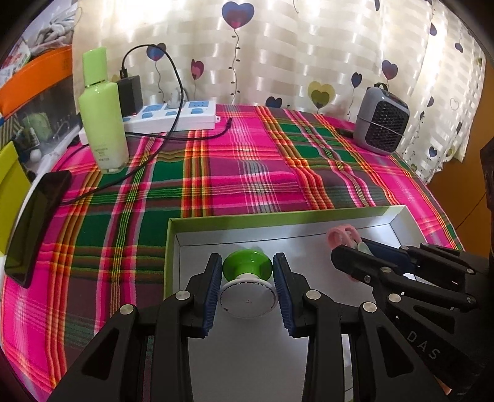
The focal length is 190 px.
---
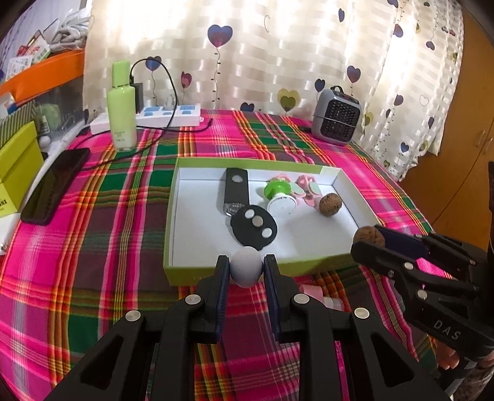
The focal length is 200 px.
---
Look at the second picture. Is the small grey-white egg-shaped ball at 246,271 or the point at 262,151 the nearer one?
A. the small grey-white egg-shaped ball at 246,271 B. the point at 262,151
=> A
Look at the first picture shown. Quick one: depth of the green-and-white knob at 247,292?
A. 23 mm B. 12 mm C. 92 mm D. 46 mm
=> C
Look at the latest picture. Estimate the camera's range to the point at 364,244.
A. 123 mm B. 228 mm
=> A
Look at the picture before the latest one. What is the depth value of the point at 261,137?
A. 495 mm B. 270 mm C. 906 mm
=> B
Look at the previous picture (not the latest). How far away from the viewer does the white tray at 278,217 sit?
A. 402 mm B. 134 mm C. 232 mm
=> B
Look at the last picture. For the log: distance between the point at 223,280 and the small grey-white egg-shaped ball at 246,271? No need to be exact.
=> 20 mm.
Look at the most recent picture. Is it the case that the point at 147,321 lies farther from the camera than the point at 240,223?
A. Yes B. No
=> B
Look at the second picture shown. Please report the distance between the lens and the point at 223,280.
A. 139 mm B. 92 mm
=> B
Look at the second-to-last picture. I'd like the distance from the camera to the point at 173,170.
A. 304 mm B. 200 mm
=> B
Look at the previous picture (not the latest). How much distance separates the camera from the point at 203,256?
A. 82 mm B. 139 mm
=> B
